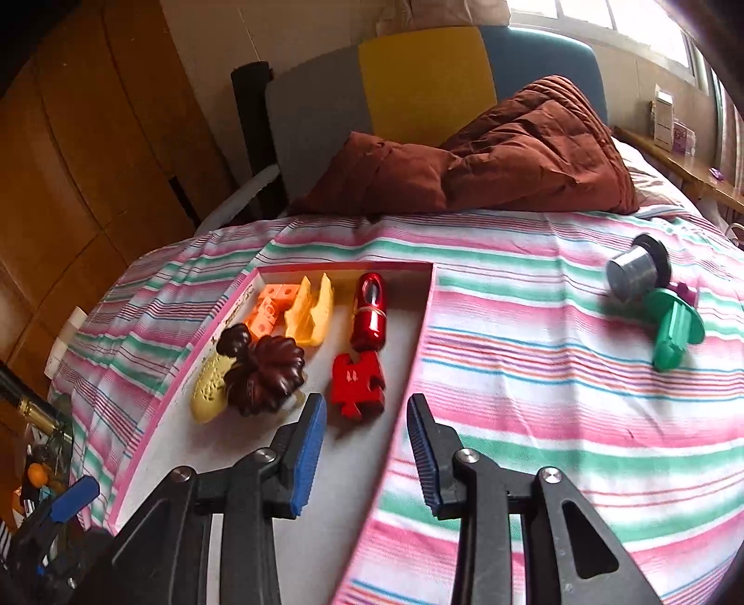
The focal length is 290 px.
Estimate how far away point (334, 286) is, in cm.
25.1
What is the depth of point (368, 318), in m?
0.200
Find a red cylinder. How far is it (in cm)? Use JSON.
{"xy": [370, 305], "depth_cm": 20.8}
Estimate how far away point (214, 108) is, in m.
0.967
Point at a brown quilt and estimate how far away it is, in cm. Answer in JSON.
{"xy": [541, 152], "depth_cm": 26.9}
